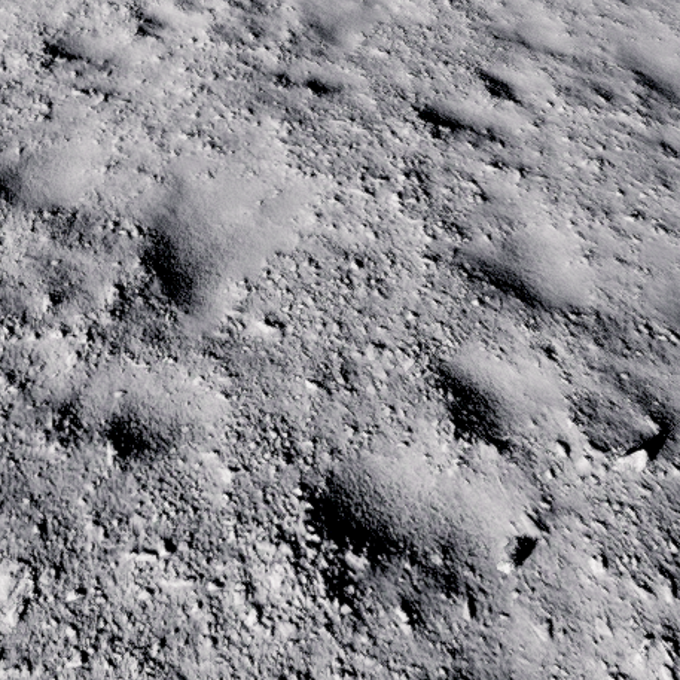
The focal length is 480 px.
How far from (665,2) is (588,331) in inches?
261

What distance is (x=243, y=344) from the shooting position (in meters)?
3.24

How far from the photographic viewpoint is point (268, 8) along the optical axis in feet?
20.1

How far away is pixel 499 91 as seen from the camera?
5240 millimetres

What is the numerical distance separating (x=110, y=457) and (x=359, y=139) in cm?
353

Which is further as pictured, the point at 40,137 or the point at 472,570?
the point at 40,137

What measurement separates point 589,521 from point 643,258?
237 cm

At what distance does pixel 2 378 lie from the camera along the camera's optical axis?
3.09 meters

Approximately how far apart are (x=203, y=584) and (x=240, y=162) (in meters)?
3.44

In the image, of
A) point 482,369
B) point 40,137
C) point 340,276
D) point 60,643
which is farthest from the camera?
point 40,137

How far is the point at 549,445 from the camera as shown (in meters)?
2.79

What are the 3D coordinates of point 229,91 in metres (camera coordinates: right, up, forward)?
(-1.12, 2.57, 5.08)

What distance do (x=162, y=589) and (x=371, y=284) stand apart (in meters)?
2.28

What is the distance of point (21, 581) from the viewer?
2402 millimetres

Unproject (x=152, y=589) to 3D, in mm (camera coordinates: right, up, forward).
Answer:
(-888, -1200, 2358)

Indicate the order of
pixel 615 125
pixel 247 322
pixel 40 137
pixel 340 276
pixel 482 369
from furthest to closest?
pixel 615 125 → pixel 40 137 → pixel 340 276 → pixel 247 322 → pixel 482 369

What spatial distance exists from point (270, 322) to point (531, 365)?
1.82 metres

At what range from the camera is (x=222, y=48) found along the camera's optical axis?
221 inches

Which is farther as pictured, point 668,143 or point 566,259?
point 668,143

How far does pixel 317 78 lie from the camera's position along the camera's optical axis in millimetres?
5292

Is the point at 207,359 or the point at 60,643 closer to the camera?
the point at 60,643

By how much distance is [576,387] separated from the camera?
304 cm

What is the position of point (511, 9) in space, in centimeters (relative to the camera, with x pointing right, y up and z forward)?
(234, 448, 633)
